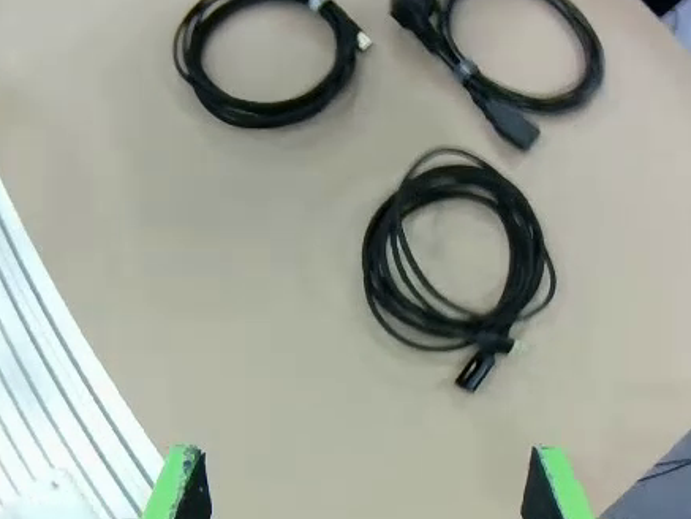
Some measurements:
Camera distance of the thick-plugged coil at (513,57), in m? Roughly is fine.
It's roughly 0.47 metres from the lens.
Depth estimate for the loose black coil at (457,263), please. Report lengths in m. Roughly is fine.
Estimated at 0.43 metres.
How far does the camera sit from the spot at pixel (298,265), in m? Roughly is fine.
Estimated at 0.43 metres.
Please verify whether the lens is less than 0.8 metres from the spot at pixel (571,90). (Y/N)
Y
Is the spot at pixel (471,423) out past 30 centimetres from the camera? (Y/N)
Y
